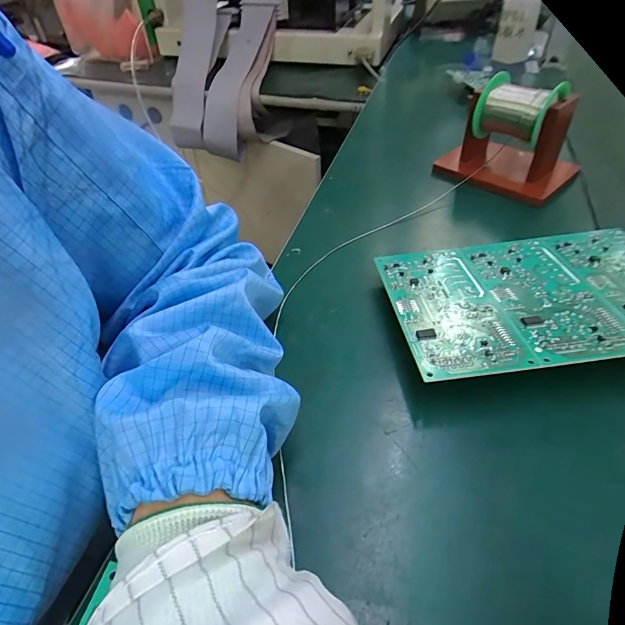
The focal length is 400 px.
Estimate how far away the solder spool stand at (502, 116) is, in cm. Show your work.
Edge pixels: (433, 167), (579, 167)
Real size ≈ 16.4 cm
Apparent size = 579 − 433 = 146 px
Distance from the camera = focal length × real size ÷ apparent size = 400 × 16.4 ÷ 146 = 44.9 cm
